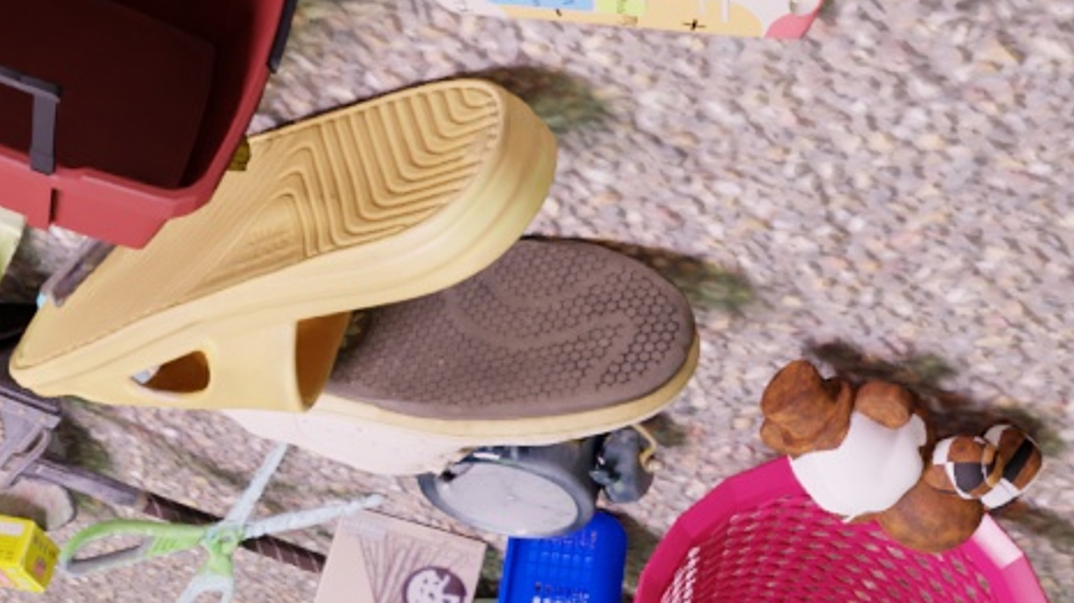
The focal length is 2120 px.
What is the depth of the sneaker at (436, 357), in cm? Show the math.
Opposite edges: (230, 419), (688, 303)
Actual span across the line of sight ≈ 19.4 cm
Span in the image = √((688 - 230)² + (419 - 303)²) = 472 px
Distance from the camera = focal length · actual span / span in the image = 2120 · 19.4 / 472 = 87.1 cm
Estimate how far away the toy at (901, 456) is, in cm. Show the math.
Opposite edges: (766, 388), (1032, 483)
Actual span across the line of sight ≈ 11.4 cm
Span in the image = √((1032 - 766)² + (483 - 388)²) = 282 px
Distance from the camera = focal length · actual span / span in the image = 2120 · 11.4 / 282 = 85.7 cm
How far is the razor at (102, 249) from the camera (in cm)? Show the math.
Opposite edges: (36, 302), (248, 144)
Actual span across the line of sight ≈ 10.0 cm
Span in the image = √((248 - 36)² + (302 - 144)²) = 264 px
Distance from the camera = focal length · actual span / span in the image = 2120 · 10.0 / 264 = 80.3 cm
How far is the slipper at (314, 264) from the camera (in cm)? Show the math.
Opposite edges: (101, 402), (504, 88)
Actual span across the line of sight ≈ 19.3 cm
Span in the image = √((504 - 101)² + (402 - 88)²) = 511 px
Distance from the camera = focal length · actual span / span in the image = 2120 · 19.3 / 511 = 80.1 cm
